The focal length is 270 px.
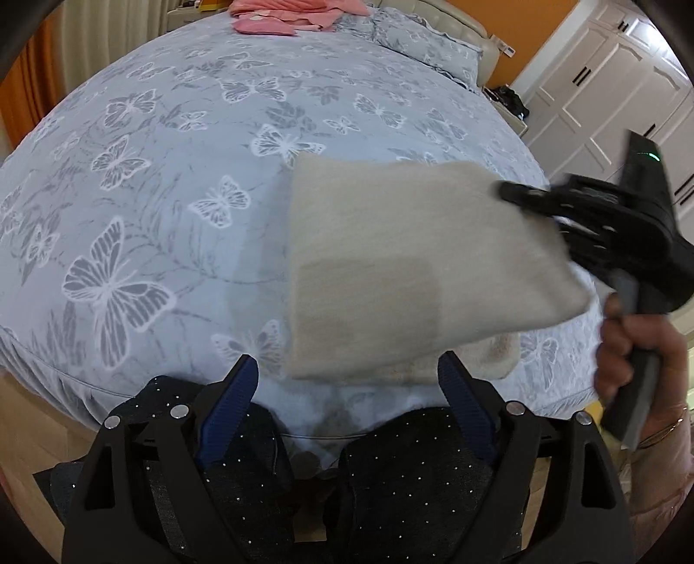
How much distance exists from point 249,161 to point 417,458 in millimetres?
403

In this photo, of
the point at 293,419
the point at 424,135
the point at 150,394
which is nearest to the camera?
the point at 150,394

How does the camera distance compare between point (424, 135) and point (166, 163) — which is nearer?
point (166, 163)

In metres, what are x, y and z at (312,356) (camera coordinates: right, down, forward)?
(-0.026, 0.058, 0.204)

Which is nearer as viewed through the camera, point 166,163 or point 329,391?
point 329,391

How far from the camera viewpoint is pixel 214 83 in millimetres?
388

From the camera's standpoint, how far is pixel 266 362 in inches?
8.97

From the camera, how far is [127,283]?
0.203 metres

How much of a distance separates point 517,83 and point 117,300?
279.3cm

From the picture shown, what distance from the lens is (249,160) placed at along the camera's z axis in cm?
32.4

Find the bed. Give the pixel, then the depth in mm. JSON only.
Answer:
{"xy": [165, 182], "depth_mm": 263}

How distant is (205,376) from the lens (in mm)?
202

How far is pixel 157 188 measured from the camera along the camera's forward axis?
0.256 m

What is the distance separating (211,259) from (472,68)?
1709 millimetres

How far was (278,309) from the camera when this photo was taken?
0.831ft

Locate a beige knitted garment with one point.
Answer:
[364,269]

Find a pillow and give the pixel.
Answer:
(429, 44)

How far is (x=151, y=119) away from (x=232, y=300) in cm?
36.7

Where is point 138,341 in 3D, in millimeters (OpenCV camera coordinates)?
(-193, 55, 188)

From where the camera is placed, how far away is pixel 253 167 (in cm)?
32.1
